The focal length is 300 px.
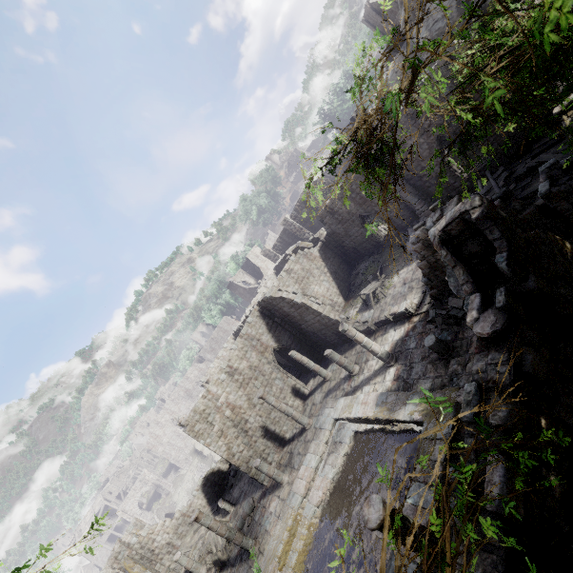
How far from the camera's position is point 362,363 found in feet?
61.9

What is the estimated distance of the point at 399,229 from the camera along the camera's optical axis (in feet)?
81.2

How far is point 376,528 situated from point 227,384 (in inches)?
682

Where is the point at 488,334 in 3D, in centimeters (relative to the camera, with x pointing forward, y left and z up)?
(507, -333, -79)

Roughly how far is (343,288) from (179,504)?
47.5m

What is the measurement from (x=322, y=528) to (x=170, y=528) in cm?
1860

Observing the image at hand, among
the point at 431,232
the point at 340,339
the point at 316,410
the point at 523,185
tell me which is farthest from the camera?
the point at 340,339

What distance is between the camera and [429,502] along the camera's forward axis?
9.20 m

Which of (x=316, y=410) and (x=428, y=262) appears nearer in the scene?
(x=428, y=262)

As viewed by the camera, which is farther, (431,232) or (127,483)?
(127,483)

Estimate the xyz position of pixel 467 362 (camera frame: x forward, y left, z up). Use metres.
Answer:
(11.68, -6.88, -2.87)

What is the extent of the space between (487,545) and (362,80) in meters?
5.41

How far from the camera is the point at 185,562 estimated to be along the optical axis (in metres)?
20.8

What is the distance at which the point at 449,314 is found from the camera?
13679 mm

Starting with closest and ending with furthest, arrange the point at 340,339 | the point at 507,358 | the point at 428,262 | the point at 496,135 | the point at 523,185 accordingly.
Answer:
the point at 507,358
the point at 428,262
the point at 523,185
the point at 496,135
the point at 340,339

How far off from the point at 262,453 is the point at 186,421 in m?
5.69

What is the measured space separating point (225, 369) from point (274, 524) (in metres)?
9.61

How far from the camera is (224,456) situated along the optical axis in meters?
19.9

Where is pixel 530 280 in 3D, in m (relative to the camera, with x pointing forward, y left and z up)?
(5.07, -4.03, 0.10)

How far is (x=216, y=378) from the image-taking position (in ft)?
71.5

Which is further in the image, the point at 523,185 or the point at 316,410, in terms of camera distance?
the point at 316,410

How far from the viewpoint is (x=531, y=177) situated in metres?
14.4

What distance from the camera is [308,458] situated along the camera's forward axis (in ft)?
55.8
